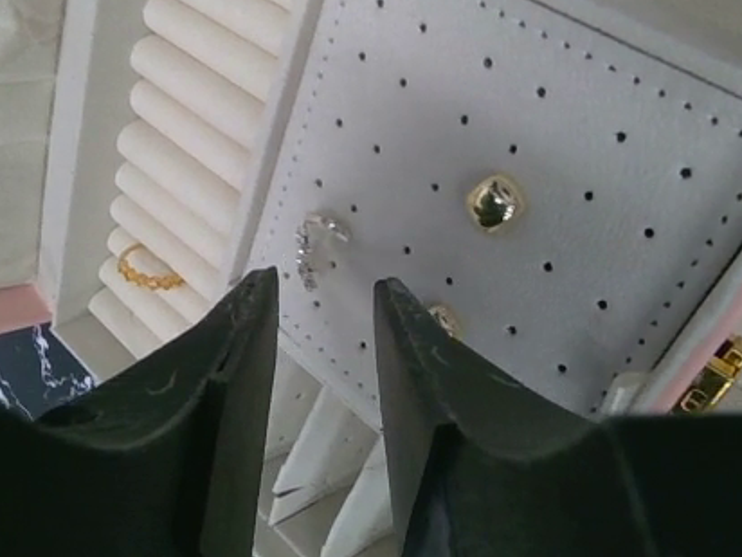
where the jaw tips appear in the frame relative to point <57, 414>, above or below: above
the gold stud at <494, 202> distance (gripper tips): 0.040 m
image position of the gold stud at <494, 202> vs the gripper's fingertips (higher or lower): higher
